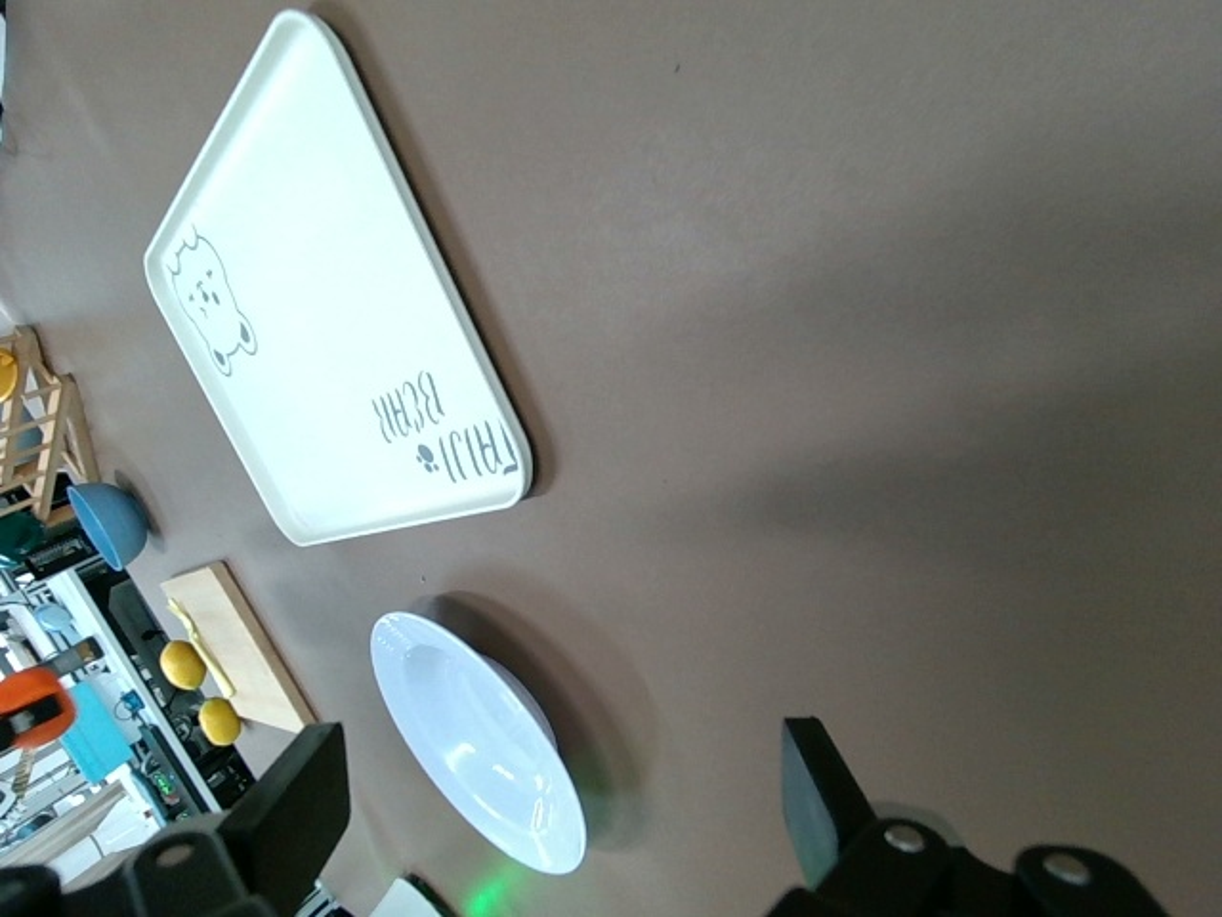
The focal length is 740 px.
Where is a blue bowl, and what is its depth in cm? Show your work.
Position in the image: (111, 516)
Edge pixels: (87, 484), (139, 555)
Size in pixels = √((139 − 87)² + (555 − 484)²) = 88 px
Physical size ≈ 12.0 cm
Depth = focal length × physical size / size in pixels = 740 × 12.0 / 88 = 100.9 cm
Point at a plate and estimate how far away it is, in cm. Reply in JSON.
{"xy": [468, 721], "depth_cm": 57.3}
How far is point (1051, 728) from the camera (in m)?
0.260
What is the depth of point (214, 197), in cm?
49.2
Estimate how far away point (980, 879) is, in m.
0.101
